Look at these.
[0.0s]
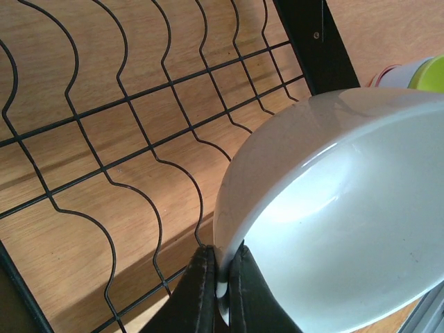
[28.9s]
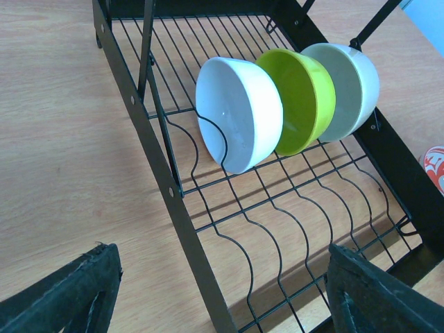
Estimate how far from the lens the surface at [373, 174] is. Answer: 38.0 centimetres
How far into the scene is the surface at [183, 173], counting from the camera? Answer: 29.2 centimetres
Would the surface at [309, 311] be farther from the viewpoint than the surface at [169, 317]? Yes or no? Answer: Yes
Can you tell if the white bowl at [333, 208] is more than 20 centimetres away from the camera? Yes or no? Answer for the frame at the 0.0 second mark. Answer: No
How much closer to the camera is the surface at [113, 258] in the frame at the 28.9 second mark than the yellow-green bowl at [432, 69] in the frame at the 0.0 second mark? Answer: 14.8 centimetres
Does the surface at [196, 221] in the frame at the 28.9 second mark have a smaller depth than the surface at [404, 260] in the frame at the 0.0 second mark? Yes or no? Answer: No
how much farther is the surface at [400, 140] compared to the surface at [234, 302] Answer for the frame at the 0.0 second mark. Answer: 5.6 centimetres
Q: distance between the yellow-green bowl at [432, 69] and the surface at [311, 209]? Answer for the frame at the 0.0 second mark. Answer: 19.6 centimetres
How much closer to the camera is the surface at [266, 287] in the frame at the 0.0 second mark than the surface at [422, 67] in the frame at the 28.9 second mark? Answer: 51.4 centimetres
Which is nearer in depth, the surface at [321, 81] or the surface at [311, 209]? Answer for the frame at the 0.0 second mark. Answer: The surface at [311, 209]
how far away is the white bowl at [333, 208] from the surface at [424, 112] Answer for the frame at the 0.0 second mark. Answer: 8.9 centimetres
